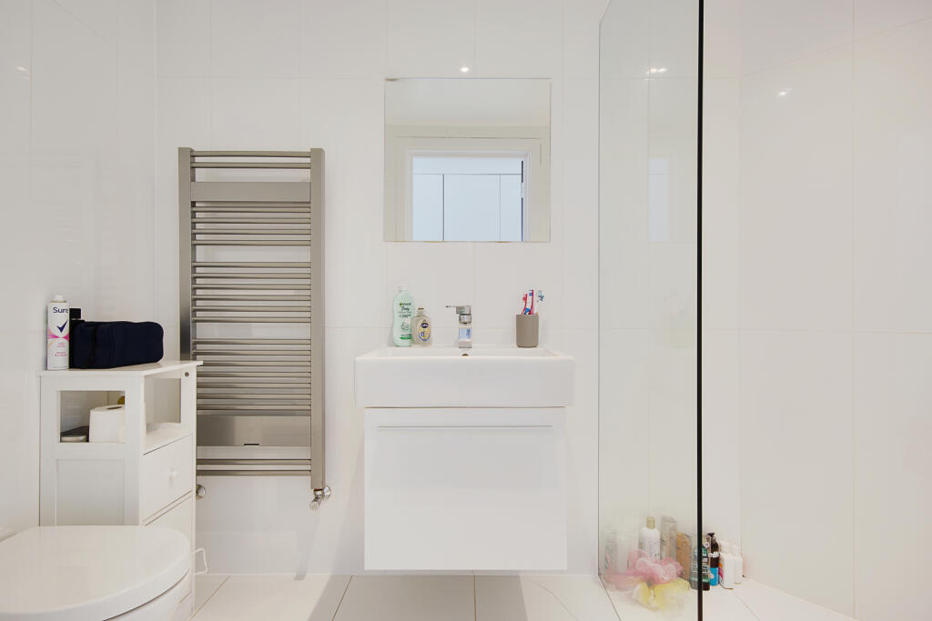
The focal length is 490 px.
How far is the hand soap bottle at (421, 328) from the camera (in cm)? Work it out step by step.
Opposite edges: (421, 307), (421, 345)
Physical size ≈ 13.3 cm
Apparent size = 345 - 307 = 38 px
Depth = focal length × physical size / apparent size = 490 × 13.3 / 38 = 171.5 cm
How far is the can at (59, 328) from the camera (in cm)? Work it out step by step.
Opposite edges: (58, 295), (58, 370)
Physical size ≈ 20.1 cm
Apparent size = 370 - 295 = 75 px
Depth = focal length × physical size / apparent size = 490 × 20.1 / 75 = 131.3 cm
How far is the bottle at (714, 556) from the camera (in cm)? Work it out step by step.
Opposite edges: (713, 532), (715, 586)
Physical size ≈ 19.0 cm
Apparent size = √((715 - 713)² + (586 - 532)²) = 54 px
Depth = focal length × physical size / apparent size = 490 × 19.0 / 54 = 172.4 cm
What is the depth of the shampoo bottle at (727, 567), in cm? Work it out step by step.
Opposite edges: (726, 541), (728, 588)
Physical size ≈ 16.6 cm
Apparent size = √((728 - 726)² + (588 - 541)²) = 47 px
Depth = focal length × physical size / apparent size = 490 × 16.6 / 47 = 173.1 cm
